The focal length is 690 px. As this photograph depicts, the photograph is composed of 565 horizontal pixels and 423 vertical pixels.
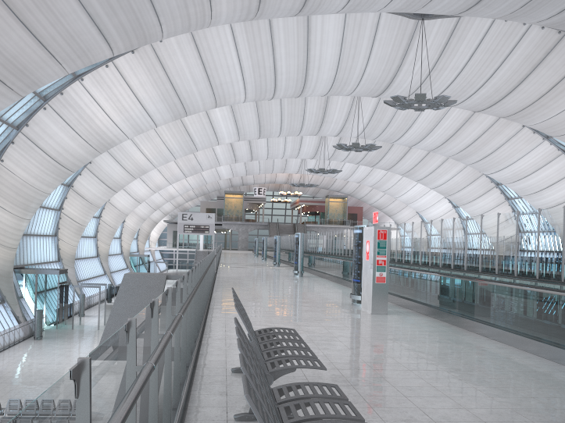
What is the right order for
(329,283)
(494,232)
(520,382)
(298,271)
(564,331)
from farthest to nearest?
(298,271) → (329,283) → (494,232) → (564,331) → (520,382)

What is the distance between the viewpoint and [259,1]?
27843mm

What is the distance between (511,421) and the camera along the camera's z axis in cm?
556

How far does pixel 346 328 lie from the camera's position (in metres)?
11.5

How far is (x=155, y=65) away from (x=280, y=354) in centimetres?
3610

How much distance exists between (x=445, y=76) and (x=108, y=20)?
24.8 m

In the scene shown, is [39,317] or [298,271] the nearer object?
[298,271]

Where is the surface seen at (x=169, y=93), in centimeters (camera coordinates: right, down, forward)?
(-682, -712, 4224)

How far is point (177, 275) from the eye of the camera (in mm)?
28019

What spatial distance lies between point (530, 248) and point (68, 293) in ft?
132

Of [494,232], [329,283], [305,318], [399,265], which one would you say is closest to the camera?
[305,318]

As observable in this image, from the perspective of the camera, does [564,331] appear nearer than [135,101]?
Yes

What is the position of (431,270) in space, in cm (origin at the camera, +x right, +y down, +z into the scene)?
(402, 159, 1852)

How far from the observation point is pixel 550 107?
4554 cm

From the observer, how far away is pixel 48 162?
42.5 meters

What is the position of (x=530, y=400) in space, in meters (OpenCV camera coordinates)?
(2.31, 1.77, 6.37)

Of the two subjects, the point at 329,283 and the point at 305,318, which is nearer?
the point at 305,318

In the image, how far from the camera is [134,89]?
4087 cm

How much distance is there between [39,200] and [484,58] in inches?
1149

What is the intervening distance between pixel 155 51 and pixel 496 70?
67.6 feet

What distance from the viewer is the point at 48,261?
57490mm

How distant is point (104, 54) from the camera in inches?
1120

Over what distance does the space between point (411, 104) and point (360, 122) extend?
23637mm
